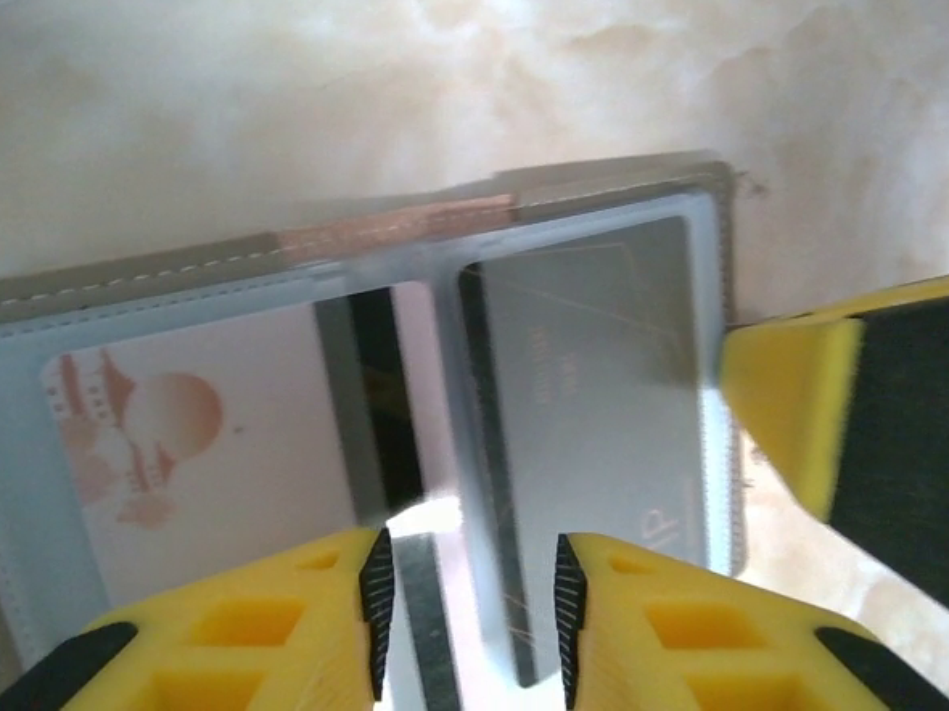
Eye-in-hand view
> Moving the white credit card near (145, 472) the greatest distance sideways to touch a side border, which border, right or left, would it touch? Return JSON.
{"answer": "right"}
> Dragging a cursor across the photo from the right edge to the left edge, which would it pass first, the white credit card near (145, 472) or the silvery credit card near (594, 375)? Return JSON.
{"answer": "the silvery credit card"}
